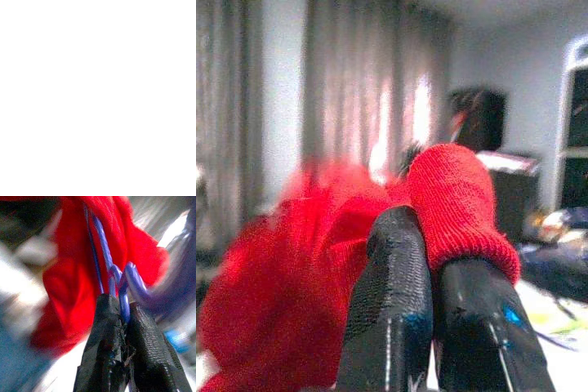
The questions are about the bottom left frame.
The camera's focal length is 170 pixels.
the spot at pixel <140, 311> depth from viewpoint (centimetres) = 7.5
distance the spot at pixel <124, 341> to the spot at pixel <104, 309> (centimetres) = 1.7
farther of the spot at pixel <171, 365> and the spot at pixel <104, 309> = spot at pixel <104, 309>
